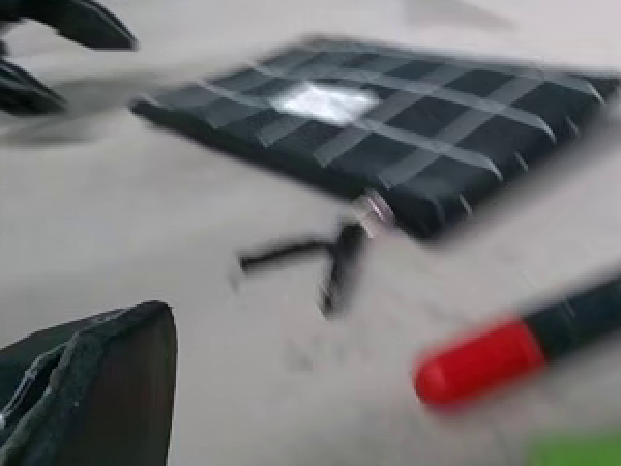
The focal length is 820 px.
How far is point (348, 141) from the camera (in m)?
0.339
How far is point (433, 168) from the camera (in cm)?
30.6
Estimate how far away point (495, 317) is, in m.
0.252
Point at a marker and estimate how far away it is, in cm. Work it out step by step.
Location: (597, 309)
Edges: (584, 286), (607, 337)
Apparent span = √((607 − 584)² + (337 − 286)²) = 56 px
Real span ≈ 1.5 cm
Distance = focal length × real span / apparent span = 820 × 1.5 / 56 = 22.0 cm
